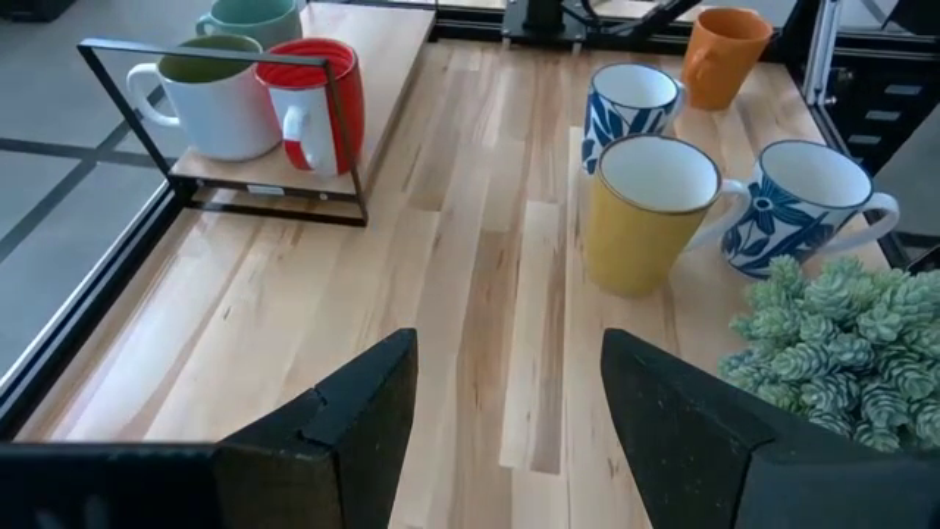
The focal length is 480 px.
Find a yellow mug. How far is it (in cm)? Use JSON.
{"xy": [657, 184], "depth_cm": 40.4}
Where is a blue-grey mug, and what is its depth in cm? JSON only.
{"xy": [782, 229], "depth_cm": 39.1}
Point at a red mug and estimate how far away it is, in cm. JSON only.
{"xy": [301, 97], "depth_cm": 37.7}
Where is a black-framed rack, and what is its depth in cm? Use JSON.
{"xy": [187, 184], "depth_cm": 49.6}
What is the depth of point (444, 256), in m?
0.47
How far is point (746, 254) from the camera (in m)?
0.43
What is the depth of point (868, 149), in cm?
76.3
